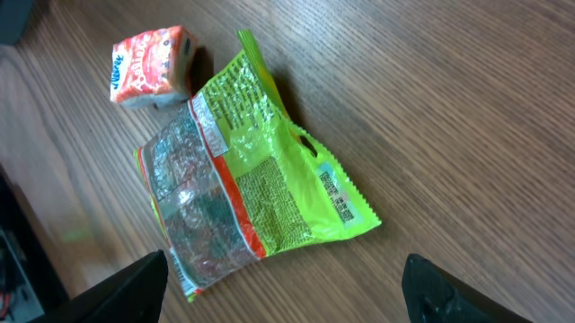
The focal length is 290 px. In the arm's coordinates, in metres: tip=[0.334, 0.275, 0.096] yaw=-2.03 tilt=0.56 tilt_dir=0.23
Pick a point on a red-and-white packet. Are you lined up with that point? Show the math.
Red-and-white packet: at (153, 56)
Going straight down, the gripper lands at: (338, 218)
Offset right in the picture ~ -0.134 m
Offset up in the picture ~ 0.110 m
Picture right, in the arm's axes = (cos(yaw), sin(yaw)) = (cos(-2.03), sin(-2.03)) = (-0.443, -0.896)
Picture up, in the arm's axes = (-sin(yaw), cos(yaw)) = (0.896, -0.443)
Move = offset right * picture right + offset up * picture up = -0.134 * (-0.443, -0.896) + 0.110 * (0.896, -0.443) = (0.158, 0.071) m
Target = tip + move = (0.334, 0.275) + (0.158, 0.071) = (0.492, 0.346) m
Length of the move = sqrt(0.158**2 + 0.071**2) = 0.173 m
Lined up (within 0.02 m)? 0.173 >= 0.02, so no
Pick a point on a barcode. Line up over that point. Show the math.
Barcode: at (189, 287)
Going straight down, the gripper lands at: (338, 218)
Offset right in the picture ~ -0.117 m
Offset up in the picture ~ -0.063 m
Picture right, in the arm's axes = (cos(yaw), sin(yaw)) = (cos(-2.03), sin(-2.03)) = (-0.443, -0.896)
Picture up, in the arm's axes = (-sin(yaw), cos(yaw)) = (0.896, -0.443)
Move = offset right * picture right + offset up * picture up = -0.117 * (-0.443, -0.896) + (-0.063) * (0.896, -0.443) = (-0.005, 0.133) m
Target = tip + move = (0.334, 0.275) + (-0.005, 0.133) = (0.329, 0.408) m
Length of the move = sqrt((-0.005)**2 + 0.133**2) = 0.133 m
Lined up before moving (within 0.02 m)? 0.133 >= 0.02, so no
